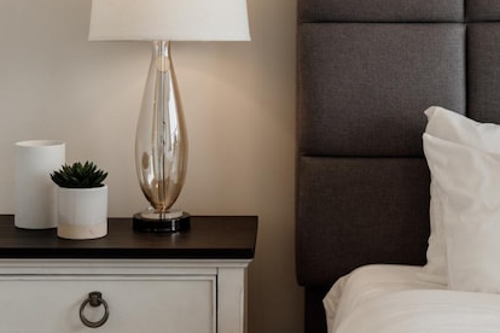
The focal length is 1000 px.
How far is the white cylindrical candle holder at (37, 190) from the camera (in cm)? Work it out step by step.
Endpoints: (40, 139), (40, 230)
Physical span: about 21.4 cm
Span in pixels = 230 - 139 = 91 px
Depth = focal length * physical span / span in pixels = 1000 * 21.4 / 91 = 235.2 cm
